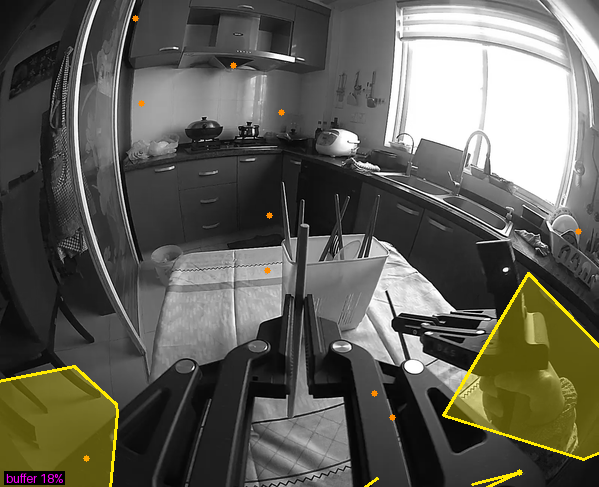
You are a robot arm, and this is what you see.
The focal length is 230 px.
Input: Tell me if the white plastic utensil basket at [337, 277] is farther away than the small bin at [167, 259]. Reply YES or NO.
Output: NO
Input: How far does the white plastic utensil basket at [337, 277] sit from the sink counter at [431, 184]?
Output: Estimated: 128.0cm.
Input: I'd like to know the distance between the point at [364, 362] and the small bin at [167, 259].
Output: Looks like 168.6cm.
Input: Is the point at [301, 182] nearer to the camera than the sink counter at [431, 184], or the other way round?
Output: The sink counter at [431, 184], by the look of it.
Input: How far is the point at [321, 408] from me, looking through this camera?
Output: 25.2cm from the camera.
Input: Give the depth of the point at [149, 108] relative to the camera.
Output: I'd say 144.0cm.
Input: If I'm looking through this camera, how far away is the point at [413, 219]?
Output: Its depth is about 97.0cm.
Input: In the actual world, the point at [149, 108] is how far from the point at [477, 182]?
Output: I'd say 255.8cm.
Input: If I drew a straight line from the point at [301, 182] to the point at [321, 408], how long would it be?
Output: Around 157.8cm, point to point.
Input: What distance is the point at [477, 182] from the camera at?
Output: I'd say 105.6cm.
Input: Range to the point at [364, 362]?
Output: Depth: 7.1cm.
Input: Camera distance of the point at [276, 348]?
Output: About 8.6cm from the camera.
